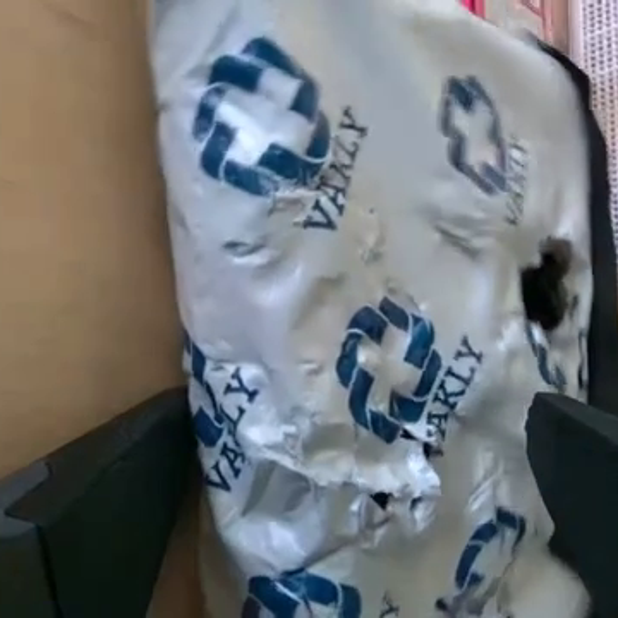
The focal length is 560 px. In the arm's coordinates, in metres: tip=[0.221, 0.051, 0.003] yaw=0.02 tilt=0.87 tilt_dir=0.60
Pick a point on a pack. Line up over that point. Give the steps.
Pack: pixel (375, 294)
Where the gripper would land: (360, 412)
Offset right in the image ≈ -0.013 m (measured parallel to the ground, though from here the point appears right of the landing spot)
Offset up in the image ≈ 0.021 m
Image right, in the arm's axes = (cos(yaw), sin(yaw)) = (cos(0.02), sin(0.02)) = (1.000, 0.020)
Image up, in the arm's axes = (-sin(yaw), cos(yaw)) = (-0.020, 1.000)
Move = offset right * image right + offset up * image up = -0.013 * (1.000, 0.020) + 0.021 * (-0.020, 1.000) = (-0.013, 0.021) m
Goal = tip + move = (0.221, 0.051) + (-0.013, 0.021) = (0.208, 0.072) m
Length of the move = sqrt((-0.013)^2 + 0.021^2) = 0.025 m
Lined up already (within 0.02 m)? 0.025 >= 0.02, so no
